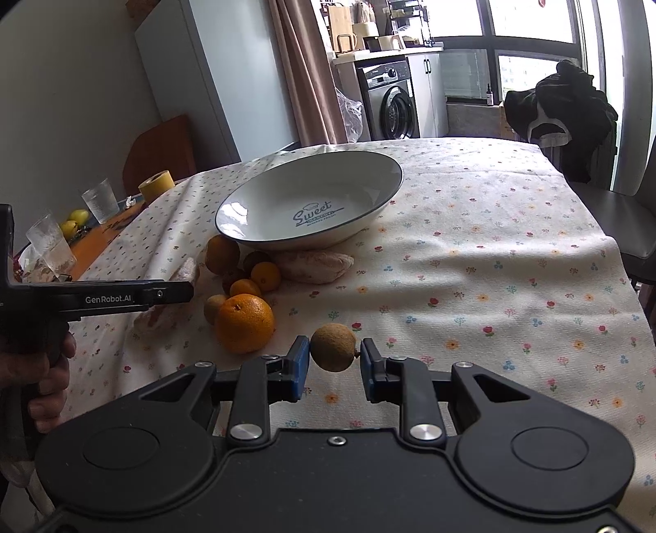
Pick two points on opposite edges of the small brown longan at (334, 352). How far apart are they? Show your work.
Actual span ≈ 2.3 cm
Edge pixels: (330, 323), (337, 372)
Span in pixels = √((337 - 330)² + (372 - 323)²) = 49 px
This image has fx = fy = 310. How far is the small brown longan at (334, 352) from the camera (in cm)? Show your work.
Distance = focal length × actual span / span in pixels = 310 × 2.3 / 49 = 14.6 cm
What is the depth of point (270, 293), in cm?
25.6
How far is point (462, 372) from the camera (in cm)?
8.1
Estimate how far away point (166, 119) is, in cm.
116.4
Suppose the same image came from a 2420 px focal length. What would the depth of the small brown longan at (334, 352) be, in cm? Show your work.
Distance = focal length × actual span / span in pixels = 2420 × 2.3 / 49 = 113.6 cm
